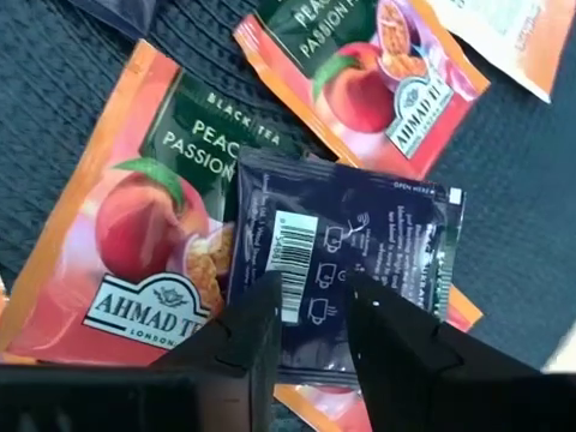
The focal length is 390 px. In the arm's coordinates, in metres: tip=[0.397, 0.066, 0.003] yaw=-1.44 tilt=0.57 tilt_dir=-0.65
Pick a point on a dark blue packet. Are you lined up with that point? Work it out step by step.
Dark blue packet: pixel (352, 257)
Where the gripper would land: (298, 286)
Gap right in the image ~ 0.018 m
Gap up in the image ~ 0.008 m
Image right, in the arm's axes = (cos(yaw), sin(yaw)) = (cos(-1.44), sin(-1.44)) = (0.130, -0.991)
Image up, in the arm's axes = (-sin(yaw), cos(yaw)) = (0.991, 0.130)
Move = gap right * image right + gap up * image up = 0.018 * (0.130, -0.991) + 0.008 * (0.991, 0.130) = (0.010, -0.017) m
Target = tip + move = (0.397, 0.066) + (0.010, -0.017) = (0.407, 0.049) m
Length of the move = sqrt(0.010**2 + (-0.017)**2) = 0.01972 m
Lined up (within 0.02 m)? 0.01972 < 0.02, so yes
